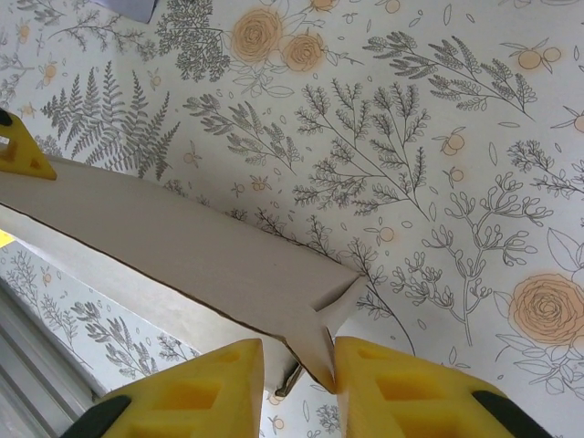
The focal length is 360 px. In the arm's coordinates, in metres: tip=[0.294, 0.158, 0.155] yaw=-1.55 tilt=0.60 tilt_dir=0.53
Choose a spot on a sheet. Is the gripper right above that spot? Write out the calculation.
Sheet: at (400, 137)
Spot straight below the gripper: (306, 347)
Gap right in the picture ~ 0.024 m
Gap up in the picture ~ 0.097 m
Picture right, in the arm's axes = (cos(yaw), sin(yaw)) = (cos(-1.55), sin(-1.55)) = (0.021, -1.000)
Picture up, in the arm's axes = (-sin(yaw), cos(yaw)) = (1.000, 0.021)
Move = gap right * picture right + gap up * picture up = 0.024 * (0.021, -1.000) + 0.097 * (1.000, 0.021) = (0.098, -0.022) m
New position = tip + move = (0.294, 0.158) + (0.098, -0.022) = (0.392, 0.136) m
Length of the move = sqrt(0.098**2 + (-0.022)**2) = 0.100 m
Lined up (within 0.02 m)? 0.100 >= 0.02, so no
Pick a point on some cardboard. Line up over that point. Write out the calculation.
Cardboard: at (106, 225)
Spot straight below the gripper: (306, 347)
Gap right in the picture ~ -0.089 m
Gap up in the picture ~ 0.038 m
Picture right, in the arm's axes = (cos(yaw), sin(yaw)) = (cos(-1.55), sin(-1.55)) = (0.021, -1.000)
Picture up, in the arm's axes = (-sin(yaw), cos(yaw)) = (1.000, 0.021)
Move = gap right * picture right + gap up * picture up = -0.089 * (0.021, -1.000) + 0.038 * (1.000, 0.021) = (0.036, 0.090) m
New position = tip + move = (0.294, 0.158) + (0.036, 0.090) = (0.330, 0.248) m
Length of the move = sqrt(0.036**2 + 0.090**2) = 0.097 m
Already lined up (within 0.02 m)? 0.097 >= 0.02, so no
